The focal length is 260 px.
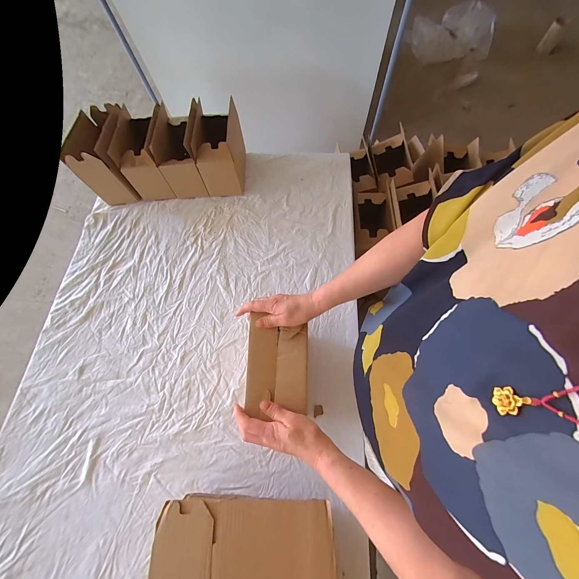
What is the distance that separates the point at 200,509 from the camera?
43.6 centimetres

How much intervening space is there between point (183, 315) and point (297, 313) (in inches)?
15.34

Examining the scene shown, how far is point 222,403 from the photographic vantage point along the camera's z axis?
1.984 feet

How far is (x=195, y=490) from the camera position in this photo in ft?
1.772

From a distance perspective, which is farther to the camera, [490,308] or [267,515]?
[267,515]

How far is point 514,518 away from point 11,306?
87.89 inches

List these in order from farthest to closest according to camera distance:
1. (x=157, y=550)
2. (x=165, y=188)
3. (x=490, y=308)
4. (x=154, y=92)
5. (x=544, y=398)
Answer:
(x=154, y=92) → (x=165, y=188) → (x=157, y=550) → (x=490, y=308) → (x=544, y=398)

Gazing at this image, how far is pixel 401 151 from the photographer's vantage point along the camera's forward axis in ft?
3.226

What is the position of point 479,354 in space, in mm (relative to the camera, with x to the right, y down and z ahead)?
(141, 49, 193)

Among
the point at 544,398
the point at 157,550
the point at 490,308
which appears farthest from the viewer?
the point at 157,550

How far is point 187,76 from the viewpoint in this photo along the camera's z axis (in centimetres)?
102.2

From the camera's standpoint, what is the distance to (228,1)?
0.663 m

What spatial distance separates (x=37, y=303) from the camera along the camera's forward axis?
1.566 metres

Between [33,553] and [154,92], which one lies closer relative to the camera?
[33,553]

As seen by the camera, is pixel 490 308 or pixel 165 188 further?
pixel 165 188

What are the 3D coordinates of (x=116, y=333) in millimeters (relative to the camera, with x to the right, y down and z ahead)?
(-456, 115, 684)

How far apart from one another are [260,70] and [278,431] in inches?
42.62

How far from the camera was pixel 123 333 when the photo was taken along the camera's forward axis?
682 millimetres

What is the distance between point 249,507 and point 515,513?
1.394 feet

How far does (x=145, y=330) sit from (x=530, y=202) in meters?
0.765

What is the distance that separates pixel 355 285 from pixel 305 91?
86.7cm

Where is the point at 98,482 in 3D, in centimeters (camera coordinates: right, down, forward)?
(-40.9, 41.4, 55.8)

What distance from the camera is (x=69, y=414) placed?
0.612 metres
